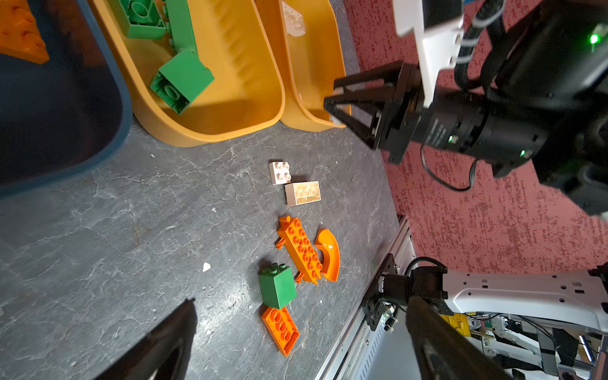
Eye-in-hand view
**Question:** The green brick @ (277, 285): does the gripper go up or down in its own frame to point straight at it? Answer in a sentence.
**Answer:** To aim directly at the green brick @ (277, 285), the end effector must shift, in its own frame, down.

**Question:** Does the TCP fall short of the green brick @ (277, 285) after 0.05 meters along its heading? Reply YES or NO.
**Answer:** YES

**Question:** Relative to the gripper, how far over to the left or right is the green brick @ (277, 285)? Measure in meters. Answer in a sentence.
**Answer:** The side-to-side move that centers the gripper on the green brick @ (277, 285) is 0.030 meters left.

